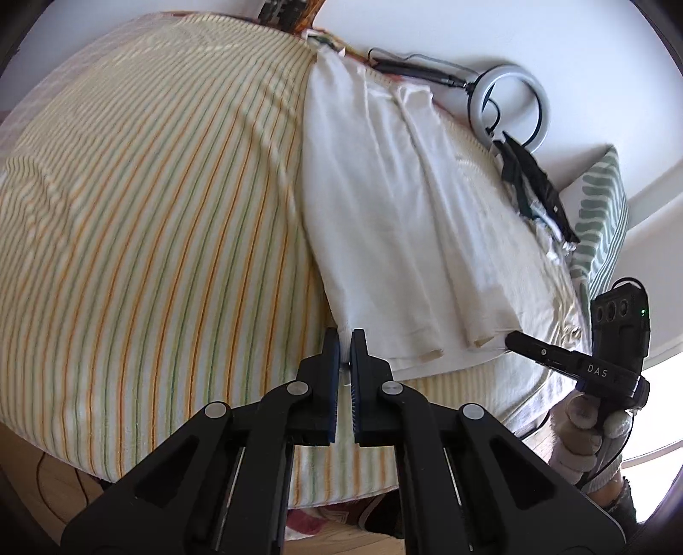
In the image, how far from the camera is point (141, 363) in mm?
87

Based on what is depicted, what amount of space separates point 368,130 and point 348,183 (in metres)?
0.094

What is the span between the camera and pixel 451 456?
62mm

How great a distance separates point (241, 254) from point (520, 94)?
0.712 metres

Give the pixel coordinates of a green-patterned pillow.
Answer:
[602, 222]

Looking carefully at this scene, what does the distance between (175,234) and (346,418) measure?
0.135 m

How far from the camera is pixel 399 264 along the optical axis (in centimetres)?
19.1

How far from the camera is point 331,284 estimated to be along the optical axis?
14.7cm

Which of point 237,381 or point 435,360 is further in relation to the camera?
point 435,360

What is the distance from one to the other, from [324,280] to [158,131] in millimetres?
162

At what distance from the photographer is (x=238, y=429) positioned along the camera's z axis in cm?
6.4

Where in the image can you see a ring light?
[507,106]

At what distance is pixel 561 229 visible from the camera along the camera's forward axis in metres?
0.426

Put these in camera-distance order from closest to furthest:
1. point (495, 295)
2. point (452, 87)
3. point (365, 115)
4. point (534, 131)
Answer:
point (495, 295)
point (365, 115)
point (452, 87)
point (534, 131)

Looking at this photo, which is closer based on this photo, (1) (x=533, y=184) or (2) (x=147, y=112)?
(2) (x=147, y=112)

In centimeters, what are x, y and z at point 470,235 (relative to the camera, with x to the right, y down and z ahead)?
(13.4, -3.5, 24.9)

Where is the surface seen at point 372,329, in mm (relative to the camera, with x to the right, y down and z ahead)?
(19, 38, 159)

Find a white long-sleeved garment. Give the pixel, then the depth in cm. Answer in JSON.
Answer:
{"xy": [384, 222], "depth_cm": 19.7}

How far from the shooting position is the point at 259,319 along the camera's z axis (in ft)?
0.413

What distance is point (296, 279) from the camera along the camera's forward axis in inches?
5.69
